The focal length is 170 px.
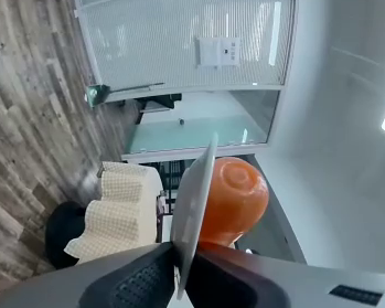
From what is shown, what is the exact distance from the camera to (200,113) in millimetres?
3196

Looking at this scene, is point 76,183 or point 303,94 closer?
point 76,183

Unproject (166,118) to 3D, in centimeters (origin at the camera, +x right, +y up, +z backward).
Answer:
(-47.8, 67.5, -310.7)

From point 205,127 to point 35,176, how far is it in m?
2.382

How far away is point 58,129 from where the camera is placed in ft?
3.312

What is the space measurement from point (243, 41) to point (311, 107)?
1.338m

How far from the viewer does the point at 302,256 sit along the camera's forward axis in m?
1.281

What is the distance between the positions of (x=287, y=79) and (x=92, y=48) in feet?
7.196

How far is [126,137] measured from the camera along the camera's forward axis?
254.5 centimetres

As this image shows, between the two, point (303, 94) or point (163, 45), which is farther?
point (303, 94)

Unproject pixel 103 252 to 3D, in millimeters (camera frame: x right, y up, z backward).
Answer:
(-343, -387, -541)

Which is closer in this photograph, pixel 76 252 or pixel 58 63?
pixel 76 252

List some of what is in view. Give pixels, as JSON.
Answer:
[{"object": "plate", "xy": [192, 192]}, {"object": "carrot", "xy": [229, 200]}]

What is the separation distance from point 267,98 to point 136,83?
70.48 inches

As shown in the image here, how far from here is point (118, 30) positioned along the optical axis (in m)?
1.335

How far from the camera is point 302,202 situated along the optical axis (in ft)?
5.735

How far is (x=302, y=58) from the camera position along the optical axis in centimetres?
164.9

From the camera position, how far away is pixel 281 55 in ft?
5.374
